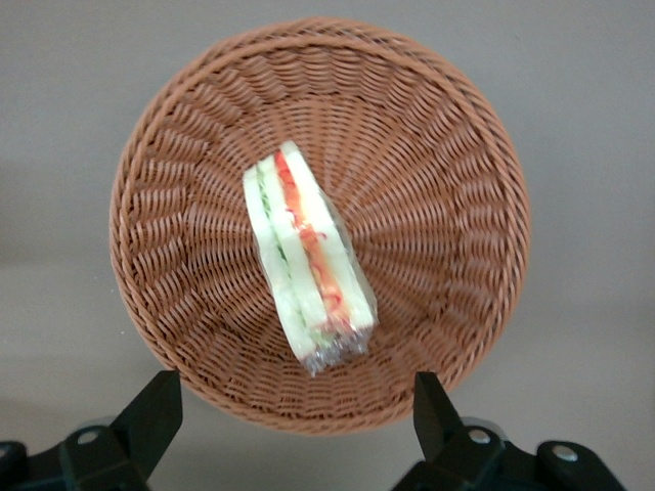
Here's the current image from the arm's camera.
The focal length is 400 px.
- move to the reddish-brown wicker basket seen at (405, 145) in tool frame: 71 mm right, then 108 mm up, then 159 mm forward
